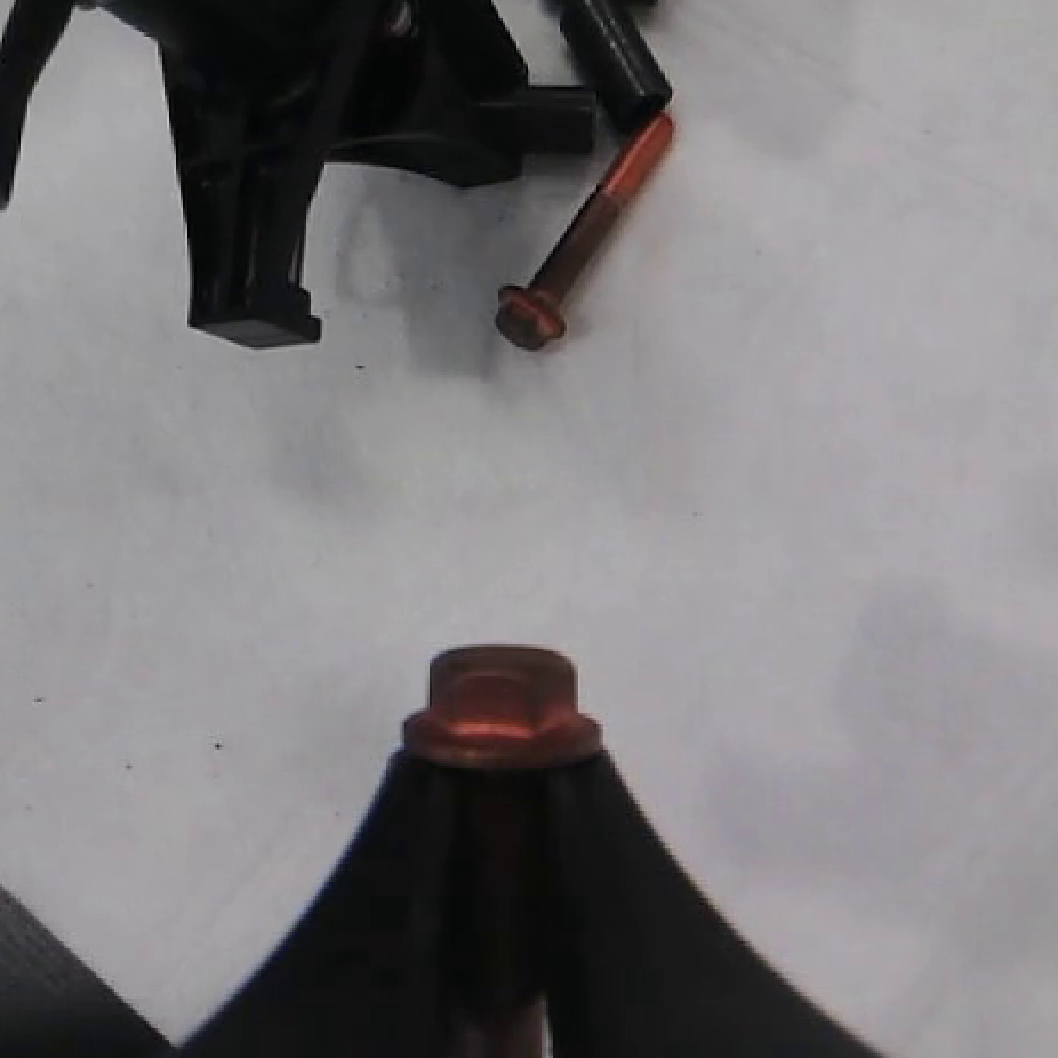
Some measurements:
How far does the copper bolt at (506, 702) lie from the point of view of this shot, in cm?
10.4 centimetres
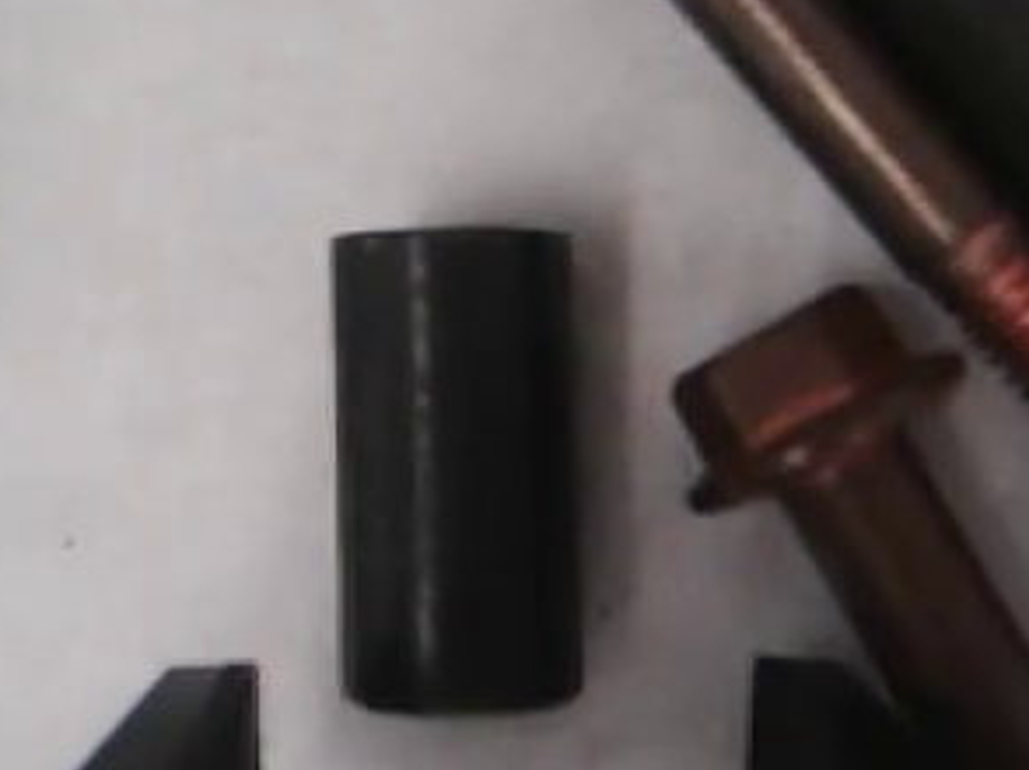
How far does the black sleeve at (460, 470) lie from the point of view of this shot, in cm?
11.6 centimetres
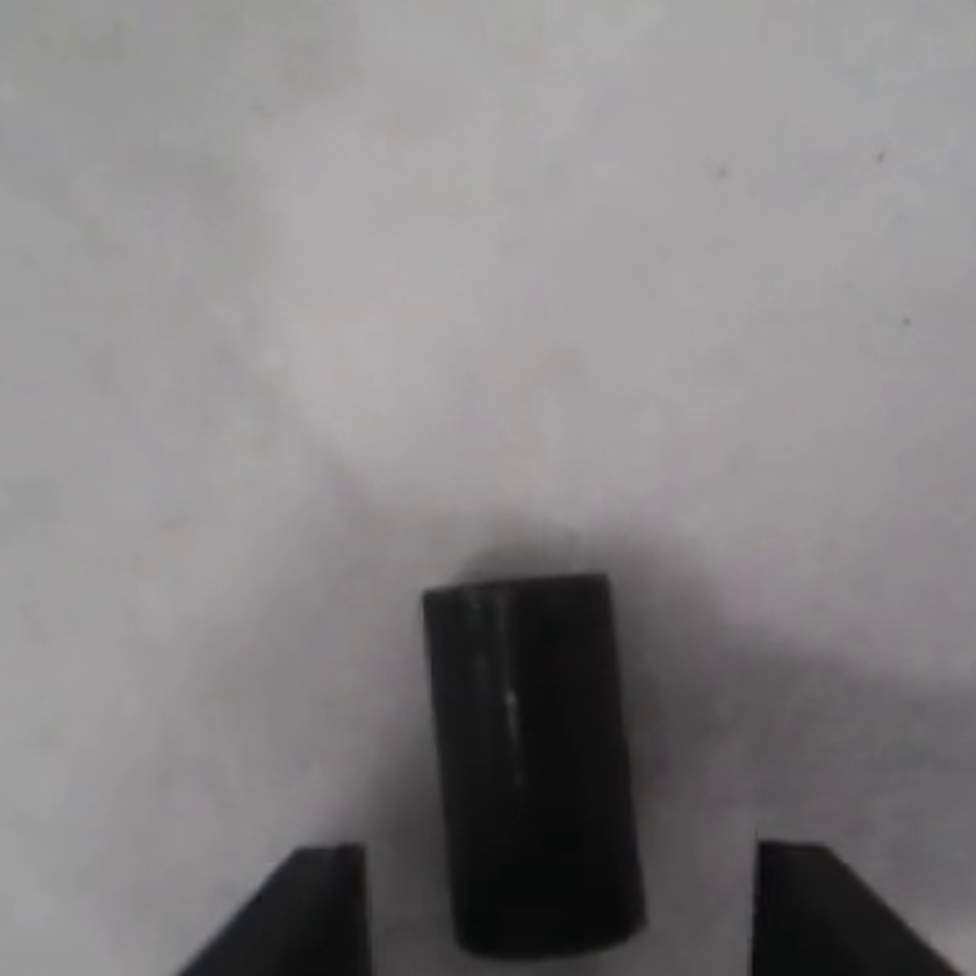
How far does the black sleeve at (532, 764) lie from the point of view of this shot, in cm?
11.1 centimetres
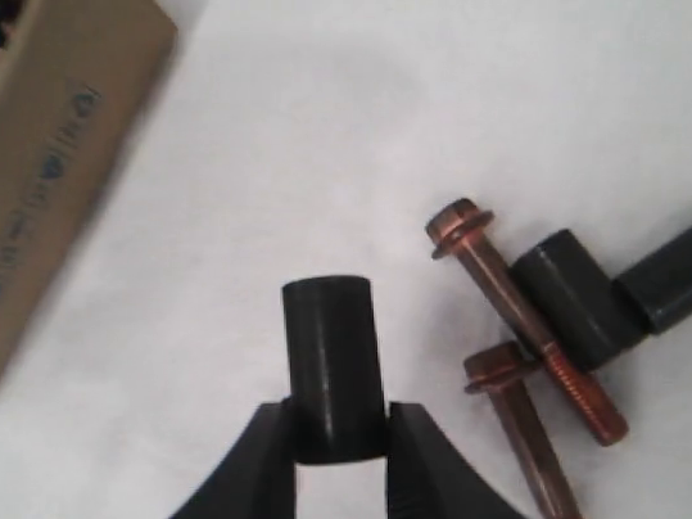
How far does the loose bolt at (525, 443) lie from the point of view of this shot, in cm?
17.0 centimetres
